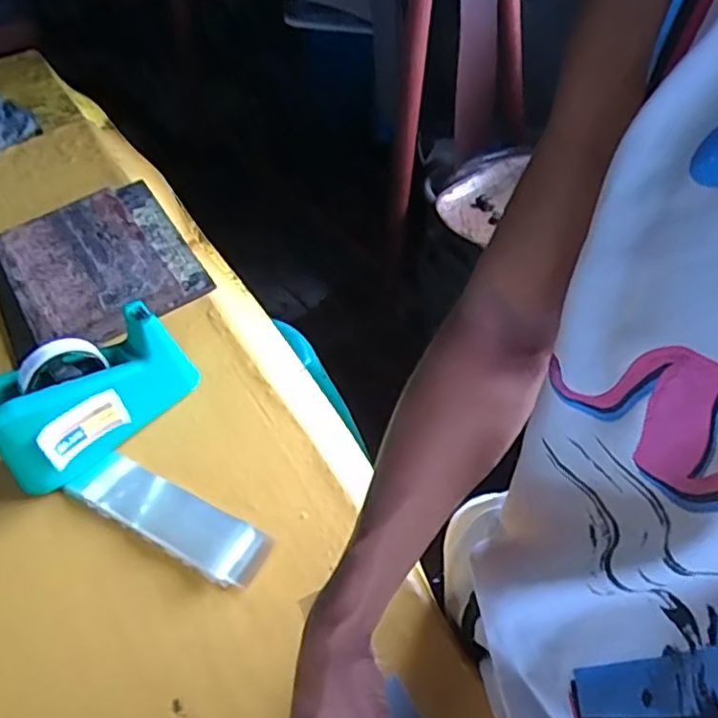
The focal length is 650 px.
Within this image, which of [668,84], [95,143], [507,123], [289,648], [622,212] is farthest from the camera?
[507,123]

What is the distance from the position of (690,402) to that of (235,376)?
59.4 cm

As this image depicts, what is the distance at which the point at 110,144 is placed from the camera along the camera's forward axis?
112.3 cm

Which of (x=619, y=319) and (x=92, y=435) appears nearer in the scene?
(x=619, y=319)

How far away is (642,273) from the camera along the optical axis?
215 mm

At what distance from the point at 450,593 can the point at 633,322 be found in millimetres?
420

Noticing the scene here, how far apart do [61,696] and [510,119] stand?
1.34 meters

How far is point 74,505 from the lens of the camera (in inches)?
25.93

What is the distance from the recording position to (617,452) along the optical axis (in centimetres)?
26.3

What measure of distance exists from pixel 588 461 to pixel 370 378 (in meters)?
1.59

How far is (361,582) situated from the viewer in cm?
40.8

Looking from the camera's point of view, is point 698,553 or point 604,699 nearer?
point 698,553

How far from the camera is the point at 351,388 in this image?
6.131 ft

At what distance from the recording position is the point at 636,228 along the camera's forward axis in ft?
0.71

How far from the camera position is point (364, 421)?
1846 mm

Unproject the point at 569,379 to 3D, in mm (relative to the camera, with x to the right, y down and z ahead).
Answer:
(92, 9, 278)

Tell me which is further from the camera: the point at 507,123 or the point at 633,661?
the point at 507,123

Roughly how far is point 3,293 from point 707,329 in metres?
0.89

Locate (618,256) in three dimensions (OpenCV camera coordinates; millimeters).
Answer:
(92, -36, 225)

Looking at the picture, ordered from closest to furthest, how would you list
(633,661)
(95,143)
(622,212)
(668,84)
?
(668,84)
(622,212)
(633,661)
(95,143)

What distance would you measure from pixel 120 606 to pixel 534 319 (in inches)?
17.37

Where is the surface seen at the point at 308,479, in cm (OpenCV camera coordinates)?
(-4.9, 11.9, 64.4)

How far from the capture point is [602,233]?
231 mm
